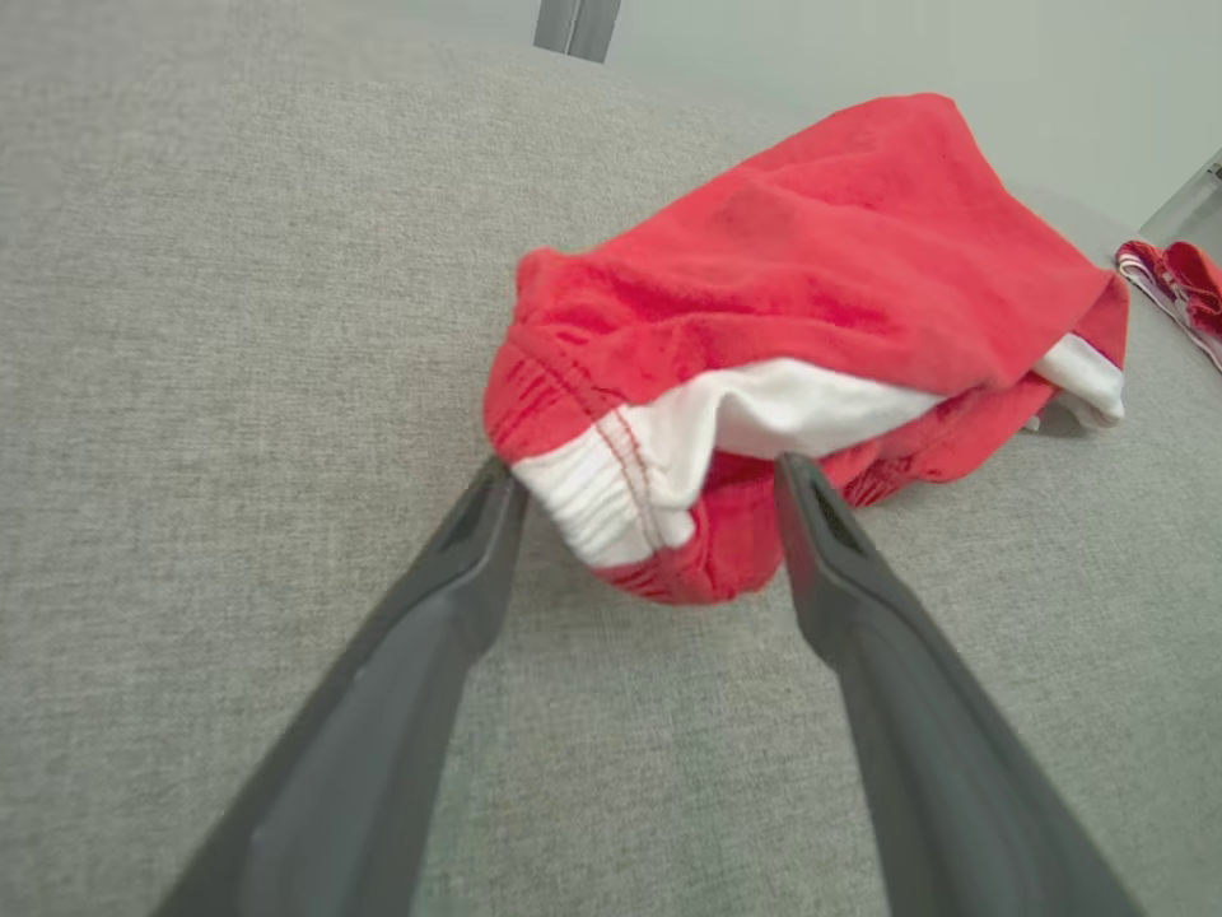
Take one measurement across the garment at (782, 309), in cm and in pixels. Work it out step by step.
True size ≈ 11.1 cm
Endpoints: (720, 174), (872, 502)
Apparent size = sqrt((872 - 720)^2 + (502 - 174)^2) = 362 px
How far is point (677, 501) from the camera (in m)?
0.101
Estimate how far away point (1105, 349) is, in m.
0.229
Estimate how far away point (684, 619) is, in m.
0.150
